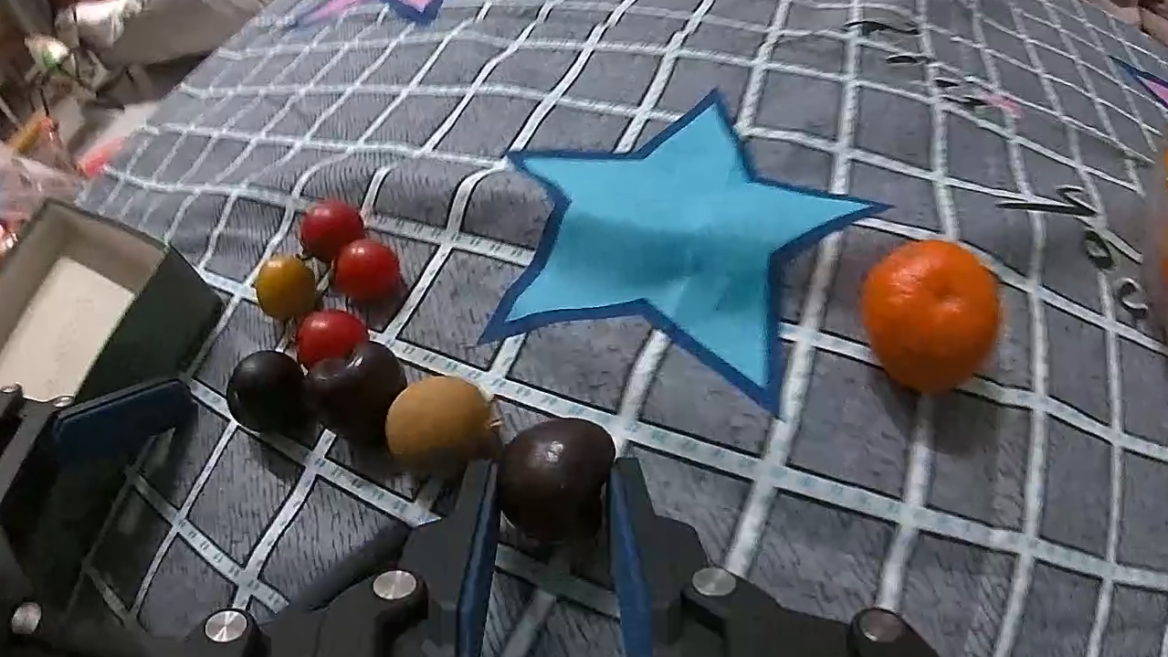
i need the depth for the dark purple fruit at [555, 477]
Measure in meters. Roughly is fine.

0.12 m

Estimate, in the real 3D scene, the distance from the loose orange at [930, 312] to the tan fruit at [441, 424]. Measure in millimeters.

120 mm

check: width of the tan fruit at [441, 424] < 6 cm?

yes

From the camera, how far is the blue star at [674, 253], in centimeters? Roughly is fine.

16 cm

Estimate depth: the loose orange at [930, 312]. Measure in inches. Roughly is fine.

4 in

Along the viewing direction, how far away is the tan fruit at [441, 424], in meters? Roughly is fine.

0.13 m

